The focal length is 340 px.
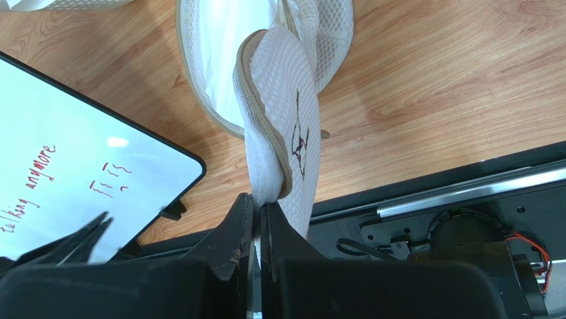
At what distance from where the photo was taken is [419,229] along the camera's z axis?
364 millimetres

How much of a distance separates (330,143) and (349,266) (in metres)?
0.35

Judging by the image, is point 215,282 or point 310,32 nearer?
point 215,282

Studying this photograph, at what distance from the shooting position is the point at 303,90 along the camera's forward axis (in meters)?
0.17

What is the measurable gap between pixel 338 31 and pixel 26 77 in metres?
0.30

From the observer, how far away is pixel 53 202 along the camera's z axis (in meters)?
0.45

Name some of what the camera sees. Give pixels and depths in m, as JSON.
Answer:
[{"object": "bra", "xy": [226, 26], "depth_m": 0.277}]

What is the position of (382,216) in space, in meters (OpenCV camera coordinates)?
(0.107, 0.062, 0.377)

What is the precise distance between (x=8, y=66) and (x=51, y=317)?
0.38m

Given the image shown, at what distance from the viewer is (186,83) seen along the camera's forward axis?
1.382ft

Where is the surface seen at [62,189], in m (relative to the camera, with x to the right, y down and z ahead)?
(-0.295, 0.040, 0.430)

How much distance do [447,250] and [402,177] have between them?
124 millimetres

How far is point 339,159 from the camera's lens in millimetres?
379

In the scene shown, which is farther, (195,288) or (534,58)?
(534,58)

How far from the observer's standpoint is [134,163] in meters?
0.41

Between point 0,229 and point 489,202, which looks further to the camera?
point 0,229

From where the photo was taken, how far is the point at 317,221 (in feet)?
1.37

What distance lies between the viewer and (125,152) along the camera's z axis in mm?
393
